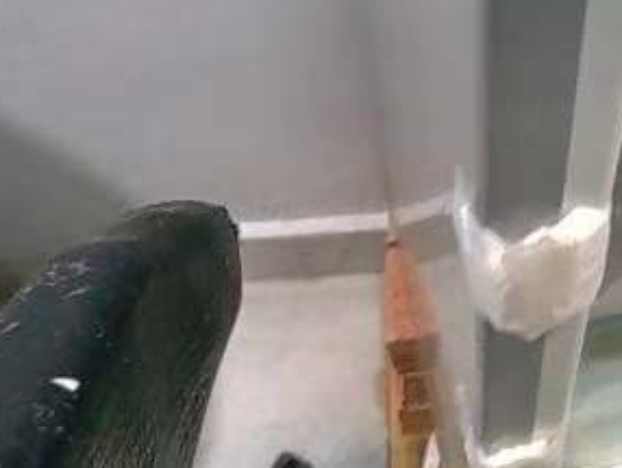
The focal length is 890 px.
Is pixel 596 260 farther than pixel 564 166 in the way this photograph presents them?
Yes

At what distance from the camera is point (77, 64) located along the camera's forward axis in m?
0.756

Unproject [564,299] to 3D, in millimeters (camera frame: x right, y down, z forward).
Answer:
(62, 17, 213)

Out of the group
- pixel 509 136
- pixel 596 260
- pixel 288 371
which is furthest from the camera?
pixel 288 371

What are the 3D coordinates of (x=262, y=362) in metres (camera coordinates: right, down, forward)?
(-0.047, 0.131, 0.925)

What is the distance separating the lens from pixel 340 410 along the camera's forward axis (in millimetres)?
884

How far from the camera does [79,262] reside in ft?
0.264

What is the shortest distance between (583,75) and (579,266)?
0.063 metres

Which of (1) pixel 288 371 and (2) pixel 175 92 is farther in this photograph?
(1) pixel 288 371

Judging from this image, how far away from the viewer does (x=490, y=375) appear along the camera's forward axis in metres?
0.250

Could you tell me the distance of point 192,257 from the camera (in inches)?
3.66

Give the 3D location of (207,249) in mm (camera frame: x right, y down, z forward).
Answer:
(-11, 2, 99)

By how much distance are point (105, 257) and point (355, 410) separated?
2.695ft

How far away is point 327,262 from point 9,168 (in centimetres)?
31.4

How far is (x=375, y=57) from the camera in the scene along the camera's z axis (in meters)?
0.738

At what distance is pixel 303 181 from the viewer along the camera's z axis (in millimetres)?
869

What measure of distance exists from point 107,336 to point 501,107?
10.6 centimetres

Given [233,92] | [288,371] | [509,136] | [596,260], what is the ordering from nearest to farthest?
[509,136], [596,260], [233,92], [288,371]

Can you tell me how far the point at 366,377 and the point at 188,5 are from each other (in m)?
0.405

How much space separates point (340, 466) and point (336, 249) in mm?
217

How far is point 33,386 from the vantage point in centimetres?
6.6

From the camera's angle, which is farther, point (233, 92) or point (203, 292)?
point (233, 92)

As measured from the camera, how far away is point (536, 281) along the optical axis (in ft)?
0.674
